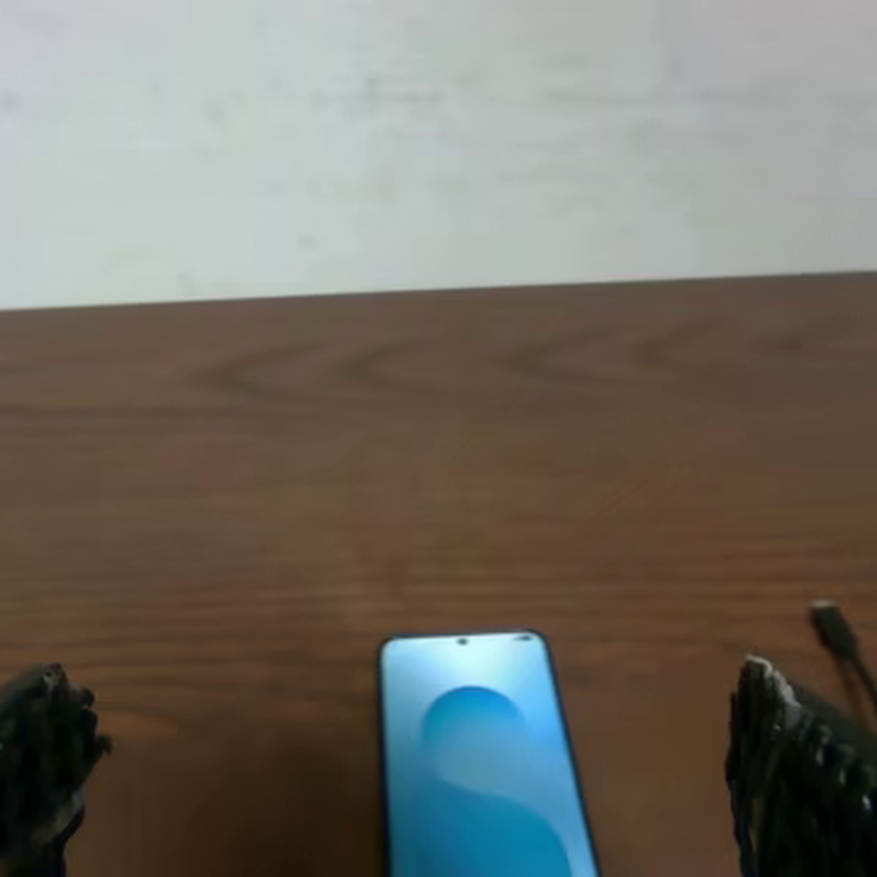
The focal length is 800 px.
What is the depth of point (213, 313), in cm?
56.7
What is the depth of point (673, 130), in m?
0.558
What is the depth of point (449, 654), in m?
0.343
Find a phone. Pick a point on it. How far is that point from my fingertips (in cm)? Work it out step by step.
Where the fingertips would meet: pixel (410, 719), depth: about 9.5 cm
Phone: pixel (486, 802), depth: about 29.3 cm
Ahead = object depth - fingertip depth = 29.3 - 9.5 = 19.8 cm
Right of the fingertips: about 2.6 cm
Down from the fingertips: about 10.1 cm
Distance = sqrt(ahead^2 + right^2 + down^2) = sqrt(19.8^2 + 2.6^2 + 10.1^2) = 22.4 cm
